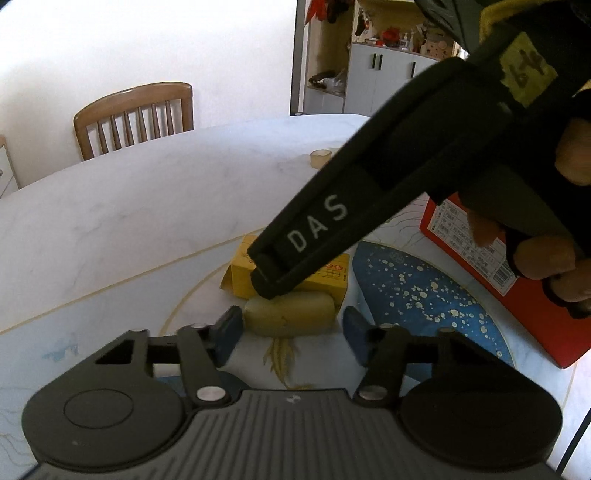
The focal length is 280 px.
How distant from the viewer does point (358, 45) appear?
1974 millimetres

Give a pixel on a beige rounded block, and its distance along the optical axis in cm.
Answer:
(290, 313), 14.4 cm

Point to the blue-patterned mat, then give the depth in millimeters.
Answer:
[413,292], 197 millimeters

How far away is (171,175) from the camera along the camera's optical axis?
0.309 metres

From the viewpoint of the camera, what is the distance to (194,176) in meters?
0.308

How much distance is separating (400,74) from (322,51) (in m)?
1.195

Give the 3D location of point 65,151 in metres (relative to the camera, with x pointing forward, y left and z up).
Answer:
(0.746, 0.872, 0.362)

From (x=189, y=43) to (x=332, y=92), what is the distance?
6.671ft

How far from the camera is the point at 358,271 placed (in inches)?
8.34

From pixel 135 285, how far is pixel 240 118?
1.161m

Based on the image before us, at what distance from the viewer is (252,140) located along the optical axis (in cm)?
39.9

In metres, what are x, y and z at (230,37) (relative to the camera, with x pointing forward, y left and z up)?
(0.883, 0.255, 0.863)

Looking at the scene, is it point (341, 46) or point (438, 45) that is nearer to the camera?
point (438, 45)

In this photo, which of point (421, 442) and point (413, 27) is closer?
point (421, 442)

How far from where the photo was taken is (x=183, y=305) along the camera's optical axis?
177 mm

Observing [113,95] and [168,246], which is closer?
[168,246]

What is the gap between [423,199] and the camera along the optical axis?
1.005 feet

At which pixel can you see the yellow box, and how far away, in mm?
[332, 274], 158 mm

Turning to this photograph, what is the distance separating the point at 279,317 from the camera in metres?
0.144

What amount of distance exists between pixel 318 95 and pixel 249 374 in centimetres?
306.9

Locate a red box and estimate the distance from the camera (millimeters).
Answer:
(499,280), 187 millimeters
